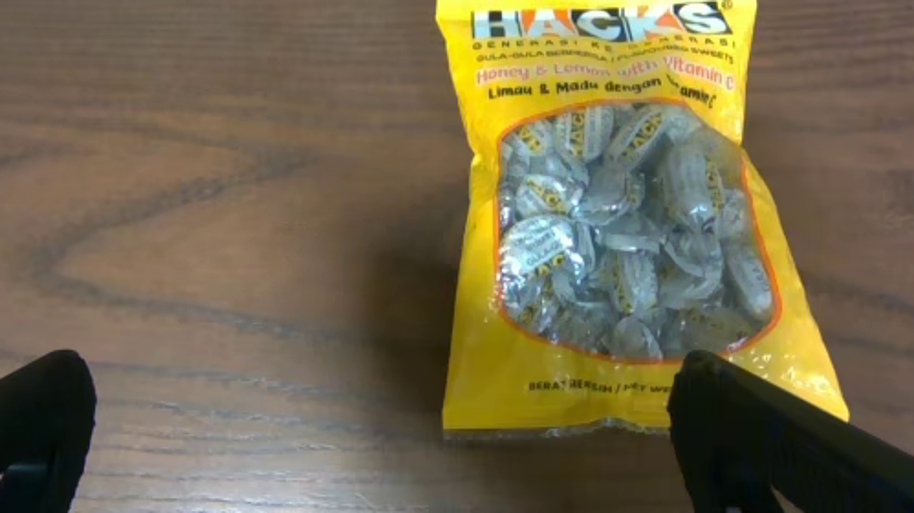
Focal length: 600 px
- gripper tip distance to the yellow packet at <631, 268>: 11.1 cm.
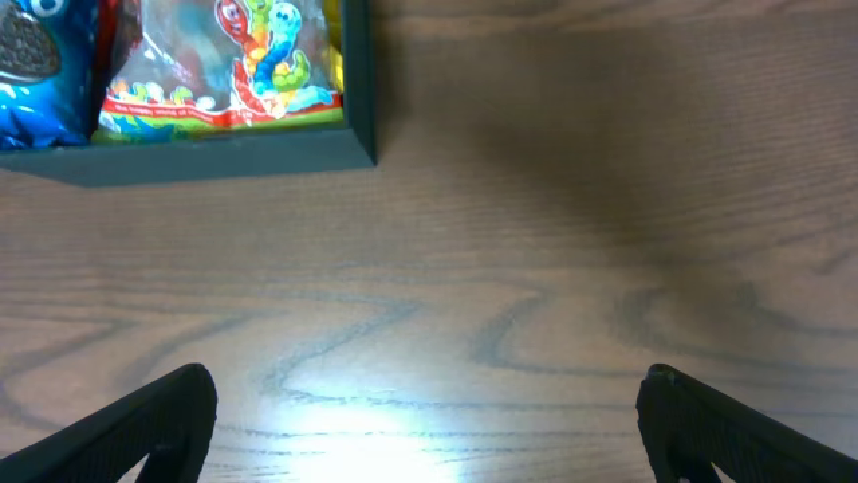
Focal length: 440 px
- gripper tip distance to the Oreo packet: 27.1 cm.
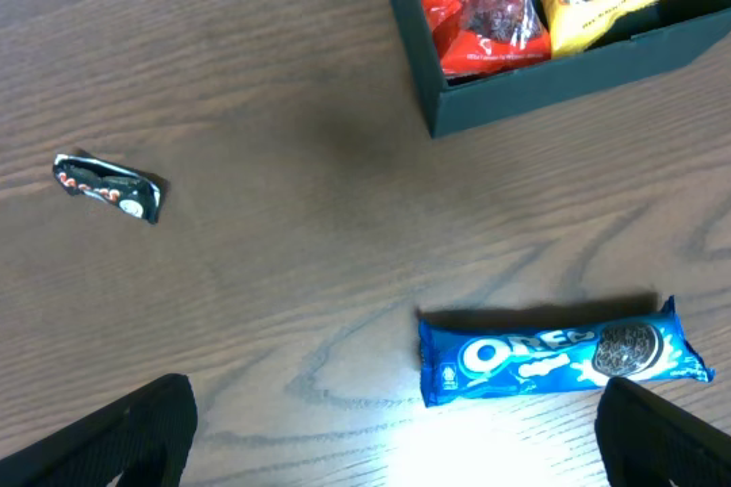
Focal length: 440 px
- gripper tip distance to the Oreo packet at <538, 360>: 20.7 cm.
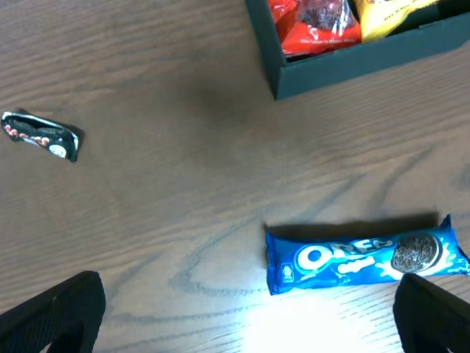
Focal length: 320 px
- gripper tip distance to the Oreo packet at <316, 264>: 19.8 cm.
